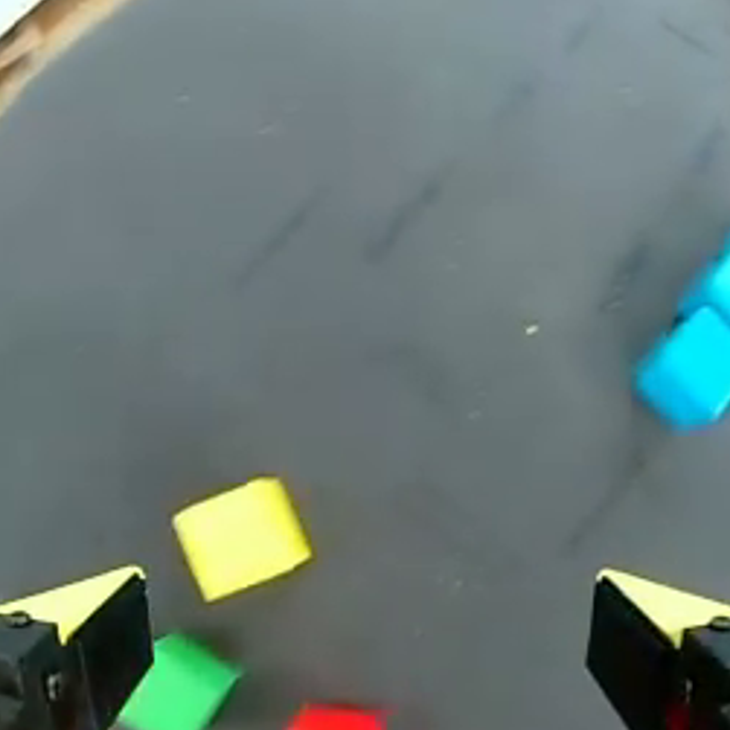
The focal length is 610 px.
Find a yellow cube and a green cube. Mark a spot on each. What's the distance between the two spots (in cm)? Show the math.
Yellow cube: at (239, 539), depth ≈ 18.5 cm
Green cube: at (187, 679), depth ≈ 17.4 cm
Offset across the image ≈ 5.1 cm
Depth offset = 18.5 - 17.4 = 1.1 cm
Total distance = √(offset across the image² + depth offset²) = √(5.1² + 1.1²) = 5.2 cm
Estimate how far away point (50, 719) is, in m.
0.06
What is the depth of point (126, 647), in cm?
9.1
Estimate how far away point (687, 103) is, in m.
0.25
